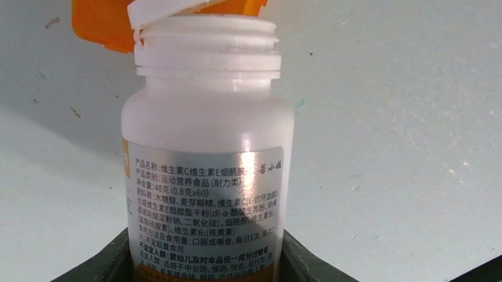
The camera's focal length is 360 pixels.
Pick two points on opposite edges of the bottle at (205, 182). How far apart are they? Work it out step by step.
Physical size ~ 4.5 cm
Edge pixels: (126, 182), (288, 182)
Size in the image = 288 - 126 = 162 px
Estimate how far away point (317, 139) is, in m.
0.16
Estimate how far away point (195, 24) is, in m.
0.08
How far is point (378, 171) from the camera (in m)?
0.17
